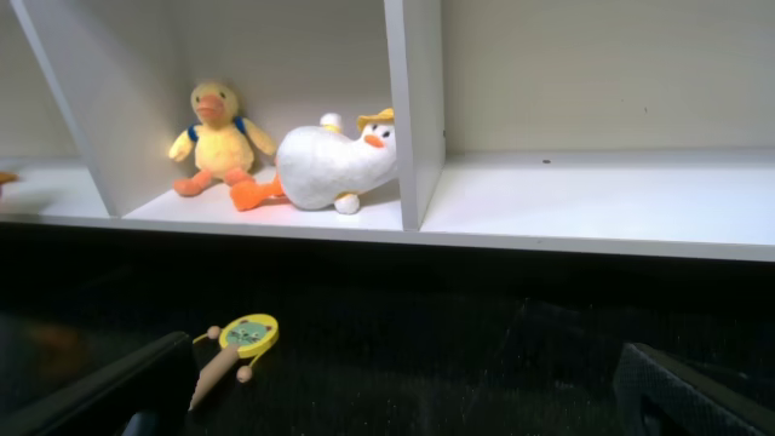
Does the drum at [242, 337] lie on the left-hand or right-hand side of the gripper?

left

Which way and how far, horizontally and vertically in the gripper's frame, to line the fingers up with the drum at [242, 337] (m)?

left by 0.125; down by 0.173

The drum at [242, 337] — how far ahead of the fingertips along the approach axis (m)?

0.175

